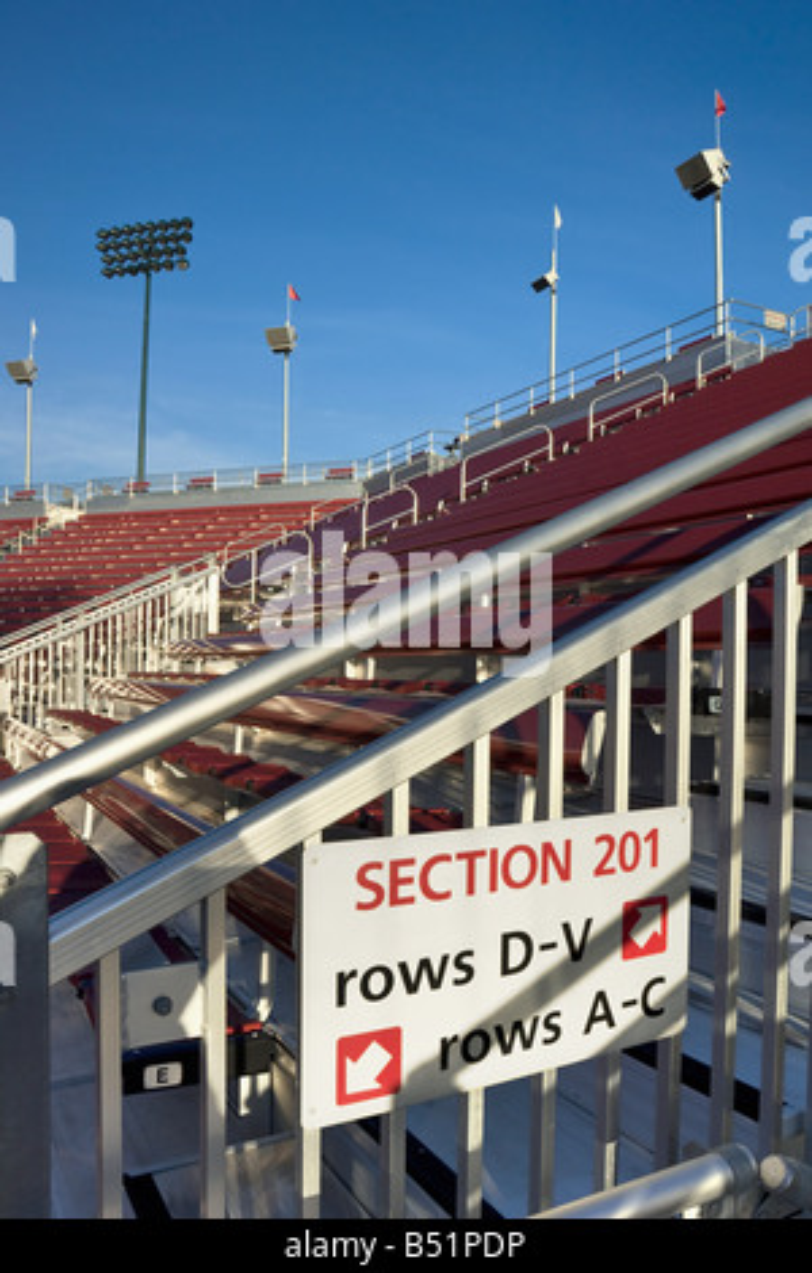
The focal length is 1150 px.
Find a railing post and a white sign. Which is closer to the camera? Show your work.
Railing post: at (778, 851), depth ≈ 176.8 cm
White sign: at (485, 954), depth ≈ 147.3 cm
Depths: 147.3 < 176.8
Answer: white sign
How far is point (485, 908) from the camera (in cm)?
146.7
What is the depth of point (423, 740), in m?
1.472
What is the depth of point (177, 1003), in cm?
139.7
